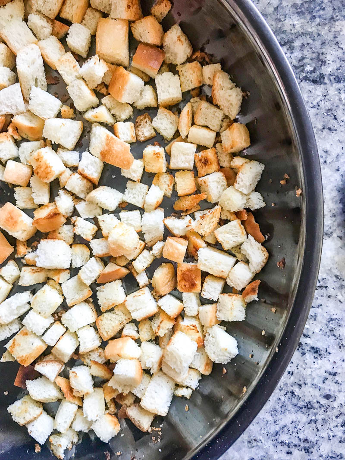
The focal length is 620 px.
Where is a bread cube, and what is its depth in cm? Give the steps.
Pixel: (111, 37)
Edges: (108, 17), (117, 63)
Apparent size = √((117 − 108)² + (63 − 17)²) = 47 px
Real size ≈ 2.5 cm
Depth = focal length × real size ÷ apparent size = 620 × 2.5 ÷ 47 = 33.0 cm
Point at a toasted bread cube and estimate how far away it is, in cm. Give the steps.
Pixel: (226, 94)
Edges: (217, 71), (235, 116)
Apparent size = √((235 − 217)² + (116 − 71)²) = 48 px
Real size ≈ 2.6 cm
Depth = focal length × real size ÷ apparent size = 620 × 2.6 ÷ 48 = 33.6 cm
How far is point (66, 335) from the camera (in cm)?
34.7
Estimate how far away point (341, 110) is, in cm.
33.8
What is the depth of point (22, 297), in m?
0.345
